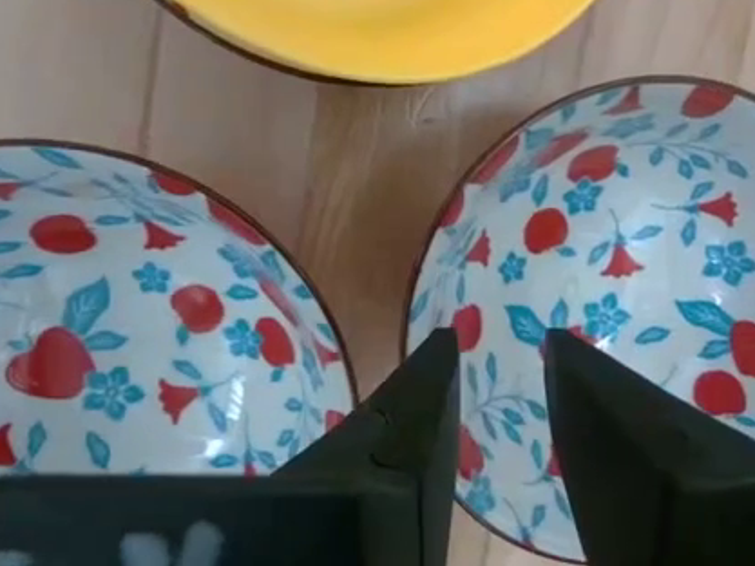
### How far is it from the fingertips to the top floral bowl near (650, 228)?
9.1 centimetres

